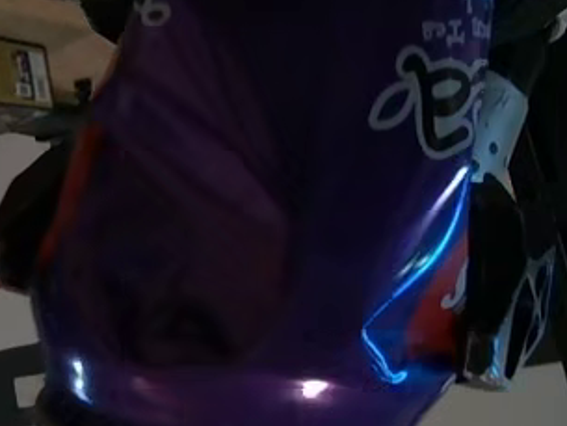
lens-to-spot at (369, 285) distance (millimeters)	72
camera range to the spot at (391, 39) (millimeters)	73
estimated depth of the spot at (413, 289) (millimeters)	75
